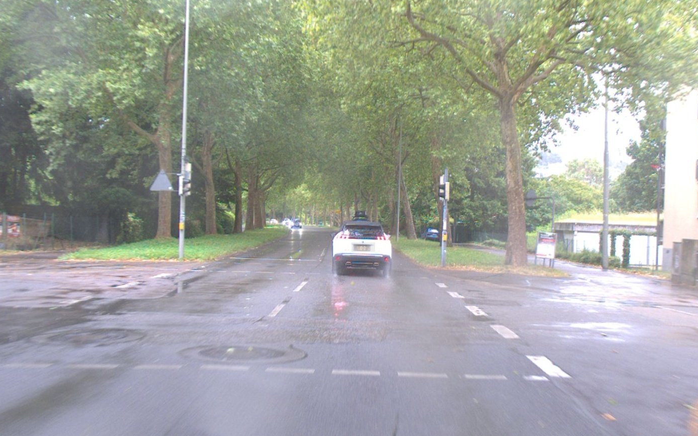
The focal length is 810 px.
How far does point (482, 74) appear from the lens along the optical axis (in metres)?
31.3

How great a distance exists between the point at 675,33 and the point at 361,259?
10.2 m

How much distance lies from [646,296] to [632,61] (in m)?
7.08

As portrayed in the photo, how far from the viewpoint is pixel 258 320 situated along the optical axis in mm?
12440

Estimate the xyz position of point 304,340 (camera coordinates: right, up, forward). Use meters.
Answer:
(-0.58, -1.53, 10.60)

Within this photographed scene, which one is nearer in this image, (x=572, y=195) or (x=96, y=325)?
(x=96, y=325)

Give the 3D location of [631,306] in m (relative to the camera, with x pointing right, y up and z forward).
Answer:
(6.16, -1.85, 17.38)

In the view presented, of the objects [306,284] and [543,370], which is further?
[306,284]

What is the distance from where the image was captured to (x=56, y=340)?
33.8 feet

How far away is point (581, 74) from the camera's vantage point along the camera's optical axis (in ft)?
94.1

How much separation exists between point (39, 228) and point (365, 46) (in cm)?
2229

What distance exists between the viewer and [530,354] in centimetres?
1004

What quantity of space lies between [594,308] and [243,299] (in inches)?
279

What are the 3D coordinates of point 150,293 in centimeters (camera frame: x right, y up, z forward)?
(-404, -146, 1672)

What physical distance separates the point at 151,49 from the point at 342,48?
7.09 m

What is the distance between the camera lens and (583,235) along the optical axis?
57818 millimetres

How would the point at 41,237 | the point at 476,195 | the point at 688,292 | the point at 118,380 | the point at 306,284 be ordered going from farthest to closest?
the point at 476,195
the point at 41,237
the point at 688,292
the point at 306,284
the point at 118,380

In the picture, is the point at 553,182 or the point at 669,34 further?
the point at 553,182

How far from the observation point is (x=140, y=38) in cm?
3195

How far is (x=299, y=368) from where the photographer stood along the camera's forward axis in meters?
8.71

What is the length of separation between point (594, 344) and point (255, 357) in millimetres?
4730

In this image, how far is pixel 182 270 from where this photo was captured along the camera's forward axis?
23917 millimetres

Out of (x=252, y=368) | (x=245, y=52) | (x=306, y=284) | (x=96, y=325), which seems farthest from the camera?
(x=245, y=52)
